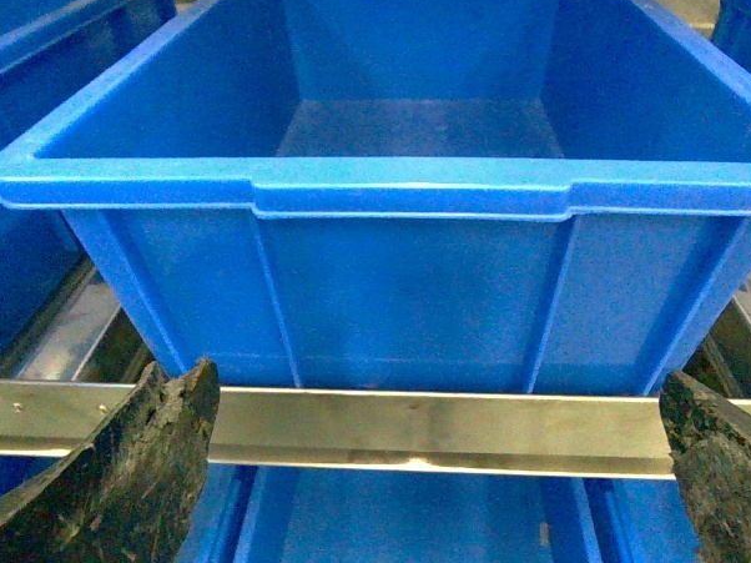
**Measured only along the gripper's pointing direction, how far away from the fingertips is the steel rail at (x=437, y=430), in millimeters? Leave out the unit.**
118

